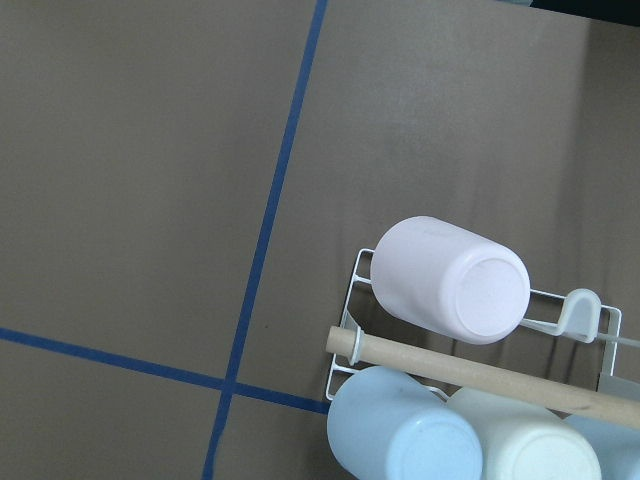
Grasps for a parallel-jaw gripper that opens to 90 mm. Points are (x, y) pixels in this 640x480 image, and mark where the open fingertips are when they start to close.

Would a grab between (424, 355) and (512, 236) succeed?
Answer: Yes

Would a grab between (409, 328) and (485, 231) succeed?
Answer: Yes

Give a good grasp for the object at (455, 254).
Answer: [[408, 336], [482, 223]]

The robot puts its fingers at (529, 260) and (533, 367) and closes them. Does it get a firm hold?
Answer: No

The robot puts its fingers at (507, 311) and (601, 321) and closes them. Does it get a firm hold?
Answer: Yes

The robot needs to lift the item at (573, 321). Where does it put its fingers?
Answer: [[505, 298], [607, 325]]

